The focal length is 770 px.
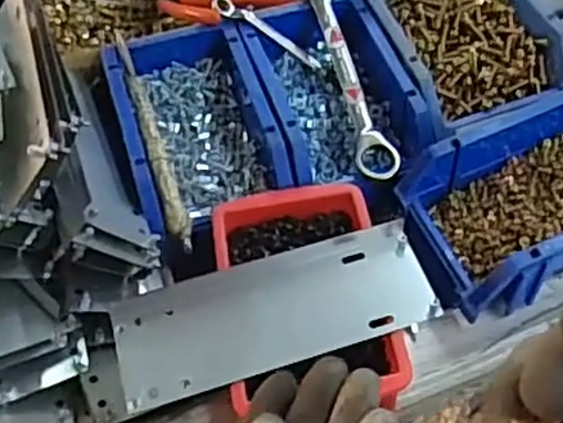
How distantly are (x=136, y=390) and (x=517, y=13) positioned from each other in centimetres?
39.2

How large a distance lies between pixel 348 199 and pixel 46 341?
0.203m

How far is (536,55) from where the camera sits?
56.4 cm

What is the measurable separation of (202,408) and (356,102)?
0.772 feet

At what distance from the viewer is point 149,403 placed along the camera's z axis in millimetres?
419

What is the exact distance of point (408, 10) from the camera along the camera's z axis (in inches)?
23.21

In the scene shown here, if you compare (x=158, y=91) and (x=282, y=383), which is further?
(x=158, y=91)

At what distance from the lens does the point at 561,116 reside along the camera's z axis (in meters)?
0.521

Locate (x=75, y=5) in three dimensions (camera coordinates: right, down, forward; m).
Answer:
(-0.183, -0.183, 0.682)

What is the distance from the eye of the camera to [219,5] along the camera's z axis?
58.0 cm

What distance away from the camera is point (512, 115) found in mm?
526

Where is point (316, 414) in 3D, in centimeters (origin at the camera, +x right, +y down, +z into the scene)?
(1.5, 8.7, 33.4)

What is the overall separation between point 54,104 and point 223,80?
0.602 feet

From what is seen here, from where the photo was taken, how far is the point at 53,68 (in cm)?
45.5

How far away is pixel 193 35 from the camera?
0.584m

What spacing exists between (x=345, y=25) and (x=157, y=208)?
0.217 meters

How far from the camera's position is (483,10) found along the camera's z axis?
58.2 cm

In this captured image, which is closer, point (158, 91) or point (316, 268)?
point (316, 268)

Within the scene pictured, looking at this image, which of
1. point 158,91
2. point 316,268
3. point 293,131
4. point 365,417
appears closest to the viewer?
point 365,417

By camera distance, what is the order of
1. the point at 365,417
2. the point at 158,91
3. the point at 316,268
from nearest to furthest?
1. the point at 365,417
2. the point at 316,268
3. the point at 158,91

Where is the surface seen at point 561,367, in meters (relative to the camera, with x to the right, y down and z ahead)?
(0.082, 0.046, 0.225)

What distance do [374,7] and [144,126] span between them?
0.651 ft

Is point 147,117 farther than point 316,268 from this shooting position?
Yes
